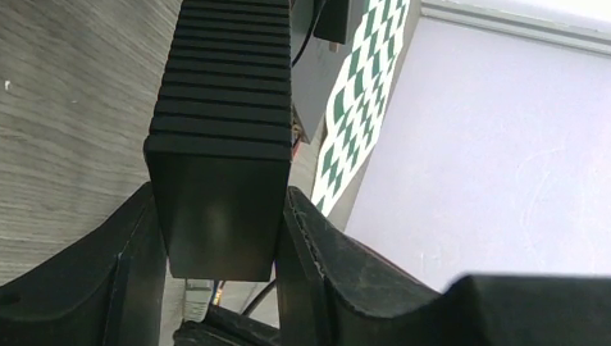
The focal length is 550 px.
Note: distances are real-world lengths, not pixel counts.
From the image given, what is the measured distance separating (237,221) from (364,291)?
54mm

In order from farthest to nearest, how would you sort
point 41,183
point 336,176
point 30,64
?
point 336,176
point 41,183
point 30,64

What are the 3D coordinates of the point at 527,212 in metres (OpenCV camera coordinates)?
(0.342, 0.058, 0.931)

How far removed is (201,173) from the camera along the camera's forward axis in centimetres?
11.0

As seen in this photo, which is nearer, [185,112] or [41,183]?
[185,112]

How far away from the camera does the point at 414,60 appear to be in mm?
1001

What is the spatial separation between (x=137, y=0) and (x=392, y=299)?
19.7 centimetres

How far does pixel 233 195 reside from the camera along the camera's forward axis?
4.61 inches

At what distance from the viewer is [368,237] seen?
38.19 inches

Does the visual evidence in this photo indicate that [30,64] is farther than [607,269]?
No

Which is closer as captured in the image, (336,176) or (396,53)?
(336,176)

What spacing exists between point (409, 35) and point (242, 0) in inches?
33.43

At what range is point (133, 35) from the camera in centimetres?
23.3

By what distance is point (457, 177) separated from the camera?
0.959 meters

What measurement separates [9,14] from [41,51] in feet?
0.069

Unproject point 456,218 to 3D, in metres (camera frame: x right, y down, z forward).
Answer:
(0.240, 0.071, 0.949)

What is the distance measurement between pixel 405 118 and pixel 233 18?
2.904 feet

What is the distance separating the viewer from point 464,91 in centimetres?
97.8

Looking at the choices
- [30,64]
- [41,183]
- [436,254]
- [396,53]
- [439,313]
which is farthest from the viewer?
[436,254]

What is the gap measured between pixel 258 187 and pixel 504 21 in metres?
0.953

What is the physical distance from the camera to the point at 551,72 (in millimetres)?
956

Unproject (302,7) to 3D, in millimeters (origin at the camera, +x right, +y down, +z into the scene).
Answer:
(-2, -106, 347)

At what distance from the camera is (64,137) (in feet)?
0.697
